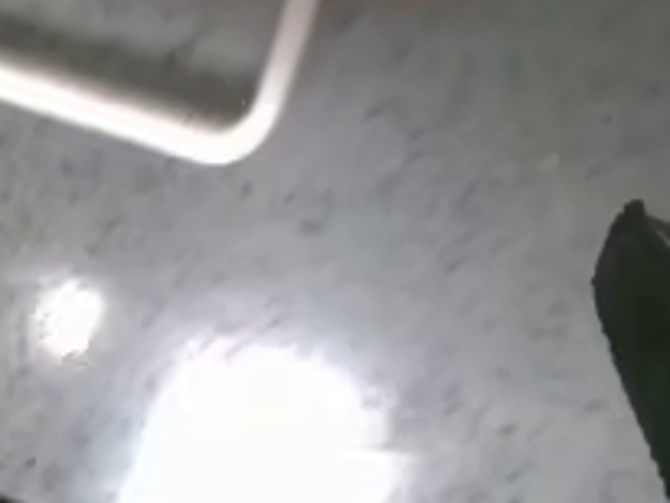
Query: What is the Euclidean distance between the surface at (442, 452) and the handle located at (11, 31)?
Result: roughly 16.7 centimetres
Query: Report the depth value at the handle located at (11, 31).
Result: roughly 28.4 centimetres
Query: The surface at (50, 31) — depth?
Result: roughly 28.4 centimetres
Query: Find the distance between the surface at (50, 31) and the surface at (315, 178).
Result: roughly 8.3 centimetres
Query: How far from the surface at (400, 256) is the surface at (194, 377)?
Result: roughly 6.6 centimetres
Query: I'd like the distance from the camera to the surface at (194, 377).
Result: roughly 29.9 centimetres
